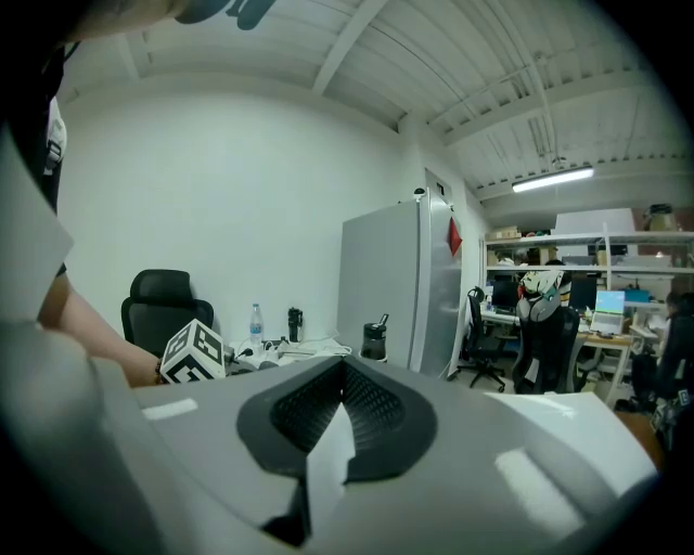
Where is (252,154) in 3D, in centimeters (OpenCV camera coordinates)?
(-57.9, -74.9, 79.4)

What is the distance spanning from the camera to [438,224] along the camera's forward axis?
60.0 centimetres

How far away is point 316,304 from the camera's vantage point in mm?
1013

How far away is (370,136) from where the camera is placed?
1.210 meters

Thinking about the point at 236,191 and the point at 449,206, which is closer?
the point at 236,191

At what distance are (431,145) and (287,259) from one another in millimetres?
1761

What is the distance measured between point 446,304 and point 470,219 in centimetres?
230.6

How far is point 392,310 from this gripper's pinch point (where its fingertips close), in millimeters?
614

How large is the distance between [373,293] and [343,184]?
820 millimetres

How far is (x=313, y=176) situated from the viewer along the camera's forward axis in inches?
38.95

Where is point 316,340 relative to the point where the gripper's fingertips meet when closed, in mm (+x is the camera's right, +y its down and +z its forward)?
(-177, 350, 854)

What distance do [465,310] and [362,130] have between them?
2134 mm

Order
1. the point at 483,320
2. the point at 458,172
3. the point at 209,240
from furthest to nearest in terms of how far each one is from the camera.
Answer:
the point at 483,320
the point at 458,172
the point at 209,240

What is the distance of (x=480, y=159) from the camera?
5.459 feet

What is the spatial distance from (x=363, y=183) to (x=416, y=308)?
1.032 meters

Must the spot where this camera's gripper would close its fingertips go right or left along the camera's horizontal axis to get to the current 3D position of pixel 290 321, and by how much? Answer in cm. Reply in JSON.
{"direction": "left", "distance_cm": 31.6}

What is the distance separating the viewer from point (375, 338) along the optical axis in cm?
46.3

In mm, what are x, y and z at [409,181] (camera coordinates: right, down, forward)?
(572, -848, 1306)

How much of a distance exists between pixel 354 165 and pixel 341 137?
10.67 inches

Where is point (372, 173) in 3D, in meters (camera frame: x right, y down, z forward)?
(0.219, -0.839, 1.217)

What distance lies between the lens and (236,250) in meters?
0.794

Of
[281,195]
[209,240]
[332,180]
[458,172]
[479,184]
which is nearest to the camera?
[209,240]

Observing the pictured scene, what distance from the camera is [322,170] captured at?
101.5 cm

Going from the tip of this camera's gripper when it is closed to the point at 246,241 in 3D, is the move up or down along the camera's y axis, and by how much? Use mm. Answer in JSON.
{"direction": "up", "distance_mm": 243}

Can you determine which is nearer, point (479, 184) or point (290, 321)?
point (290, 321)

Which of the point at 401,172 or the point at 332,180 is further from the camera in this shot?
the point at 401,172

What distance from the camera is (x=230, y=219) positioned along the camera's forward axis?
76.9cm
